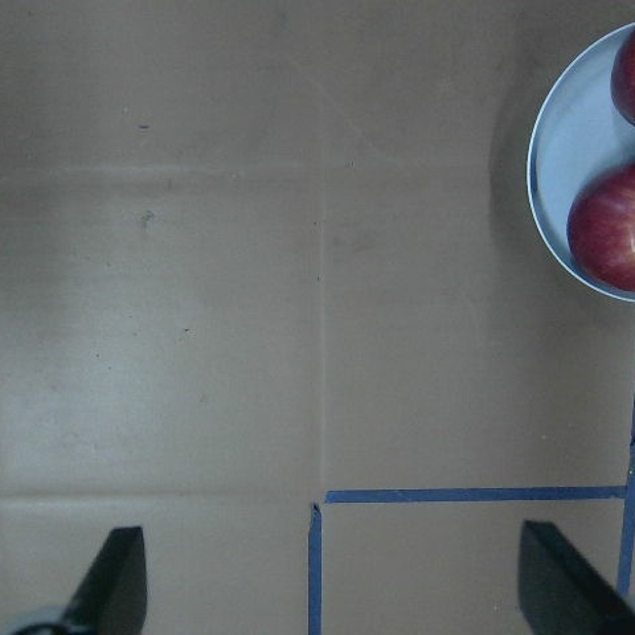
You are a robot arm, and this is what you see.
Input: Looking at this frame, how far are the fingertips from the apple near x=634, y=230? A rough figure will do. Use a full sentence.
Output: From the fingertips, the distance to the apple near x=634, y=230 comes to 296 millimetres.
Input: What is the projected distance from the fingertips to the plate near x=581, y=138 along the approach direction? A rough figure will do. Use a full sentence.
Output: Projected onto the approach axis, the distance from the fingertips to the plate comes to 267 millimetres.
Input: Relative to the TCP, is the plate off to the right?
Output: Yes
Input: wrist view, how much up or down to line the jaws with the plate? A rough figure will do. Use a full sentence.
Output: In the end effector frame, the vertical misalignment between the approach axis and the plate is 152 millimetres up.
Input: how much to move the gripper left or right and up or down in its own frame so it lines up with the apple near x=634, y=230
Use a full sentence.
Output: It's 190 millimetres right and 88 millimetres up in the gripper's frame.
